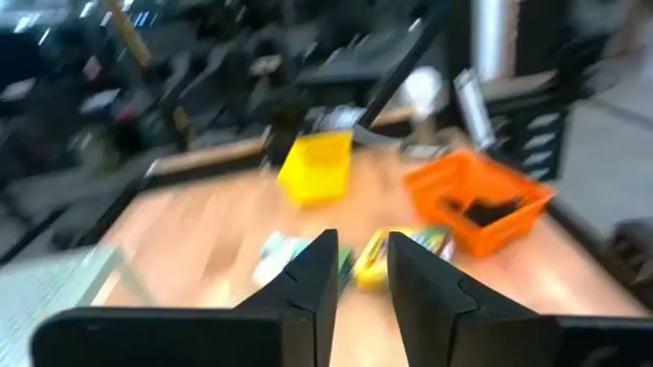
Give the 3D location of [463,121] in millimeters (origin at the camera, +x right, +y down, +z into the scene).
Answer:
(270, -129, 660)

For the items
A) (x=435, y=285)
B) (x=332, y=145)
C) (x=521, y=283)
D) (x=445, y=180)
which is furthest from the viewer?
(x=332, y=145)

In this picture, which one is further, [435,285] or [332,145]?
[332,145]

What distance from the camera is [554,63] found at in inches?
25.88

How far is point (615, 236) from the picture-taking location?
1.055ft

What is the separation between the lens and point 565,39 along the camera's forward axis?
2.048 feet

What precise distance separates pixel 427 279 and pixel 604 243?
0.399m

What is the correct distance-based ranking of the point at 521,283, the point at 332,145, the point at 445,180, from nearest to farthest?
the point at 521,283 → the point at 445,180 → the point at 332,145

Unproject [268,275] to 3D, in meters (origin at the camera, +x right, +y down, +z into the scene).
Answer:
(-0.073, 0.109, 0.400)

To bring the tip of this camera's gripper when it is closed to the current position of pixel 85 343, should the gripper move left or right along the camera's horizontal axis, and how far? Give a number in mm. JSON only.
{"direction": "left", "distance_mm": 37}

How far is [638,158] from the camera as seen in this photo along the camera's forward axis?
1.650 metres

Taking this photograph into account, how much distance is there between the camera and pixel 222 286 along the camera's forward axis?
0.438 m

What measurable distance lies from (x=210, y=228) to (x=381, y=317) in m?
0.343

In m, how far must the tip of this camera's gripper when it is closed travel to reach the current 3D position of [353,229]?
0.379

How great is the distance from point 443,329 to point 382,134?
0.662 metres

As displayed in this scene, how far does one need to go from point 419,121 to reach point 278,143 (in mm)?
301

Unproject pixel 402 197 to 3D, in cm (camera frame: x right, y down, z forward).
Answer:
(11.6, 1.8, 52.6)

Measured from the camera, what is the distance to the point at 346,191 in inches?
22.52

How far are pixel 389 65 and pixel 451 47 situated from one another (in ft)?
1.259

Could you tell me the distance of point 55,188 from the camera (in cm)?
280.9

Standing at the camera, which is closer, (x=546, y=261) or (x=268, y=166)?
(x=546, y=261)

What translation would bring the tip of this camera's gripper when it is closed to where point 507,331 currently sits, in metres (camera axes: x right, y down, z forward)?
(0.015, 0.001, -0.064)

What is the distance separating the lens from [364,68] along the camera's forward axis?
101.2 cm

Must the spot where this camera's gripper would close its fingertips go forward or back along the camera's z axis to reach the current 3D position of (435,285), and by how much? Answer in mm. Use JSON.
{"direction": "back", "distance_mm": 41}

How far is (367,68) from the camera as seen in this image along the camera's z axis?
3.298ft

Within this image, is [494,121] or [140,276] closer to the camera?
[140,276]

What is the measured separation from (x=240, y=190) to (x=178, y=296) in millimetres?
266
